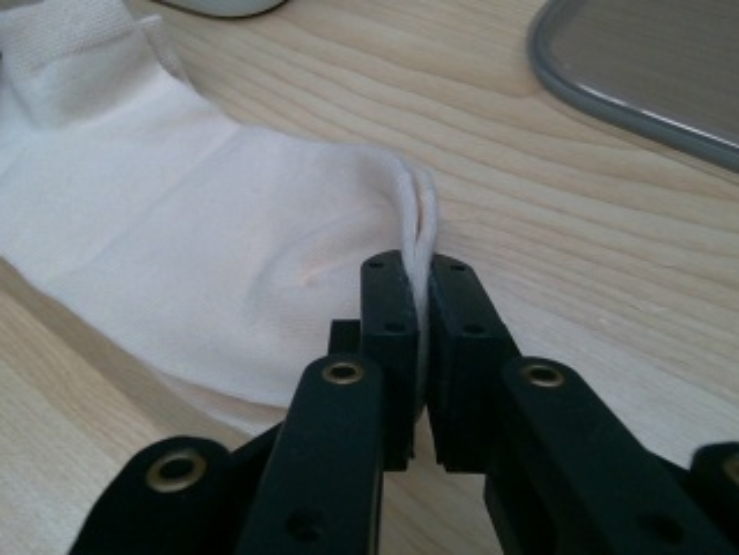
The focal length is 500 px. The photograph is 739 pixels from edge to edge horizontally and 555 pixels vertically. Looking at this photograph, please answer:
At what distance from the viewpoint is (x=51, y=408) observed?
0.416 feet

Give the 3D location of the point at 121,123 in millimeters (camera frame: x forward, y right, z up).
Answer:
(160, -79, 49)

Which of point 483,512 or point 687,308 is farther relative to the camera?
point 687,308

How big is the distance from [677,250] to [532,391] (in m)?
0.099

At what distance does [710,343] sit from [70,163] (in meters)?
0.184

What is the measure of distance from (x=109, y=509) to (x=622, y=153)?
163mm

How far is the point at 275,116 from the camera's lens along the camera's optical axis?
17.7 cm

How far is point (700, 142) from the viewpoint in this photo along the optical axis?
154 millimetres

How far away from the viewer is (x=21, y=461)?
121mm

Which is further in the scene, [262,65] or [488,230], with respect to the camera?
[262,65]

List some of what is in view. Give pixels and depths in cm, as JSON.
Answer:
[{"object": "sock", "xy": [146, 220], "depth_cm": 13.3}]

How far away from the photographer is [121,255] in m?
0.127

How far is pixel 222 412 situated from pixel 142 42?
0.422 feet

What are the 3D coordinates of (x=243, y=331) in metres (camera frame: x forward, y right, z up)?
(0.103, -0.026, -0.011)

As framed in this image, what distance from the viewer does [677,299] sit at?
0.427ft

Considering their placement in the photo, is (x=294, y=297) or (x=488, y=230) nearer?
(x=294, y=297)

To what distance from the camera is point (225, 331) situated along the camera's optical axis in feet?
0.342

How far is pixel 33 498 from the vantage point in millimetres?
116
